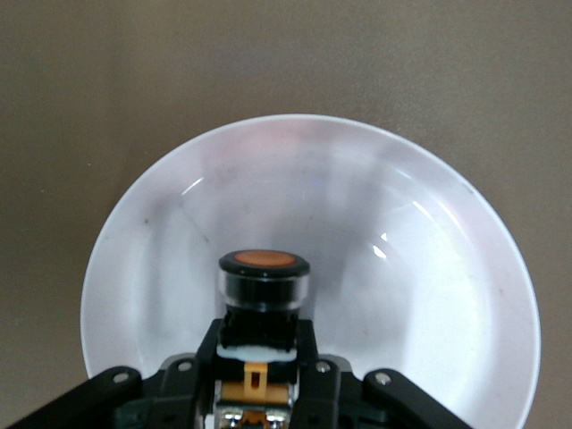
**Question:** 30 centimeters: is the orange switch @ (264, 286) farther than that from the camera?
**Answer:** no

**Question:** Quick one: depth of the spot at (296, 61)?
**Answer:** about 14.1 centimeters

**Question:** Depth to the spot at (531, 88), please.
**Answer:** about 13.4 centimeters

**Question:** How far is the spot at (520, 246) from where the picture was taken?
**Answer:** about 14.4 centimeters

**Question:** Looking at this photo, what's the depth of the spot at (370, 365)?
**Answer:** about 15.0 centimeters

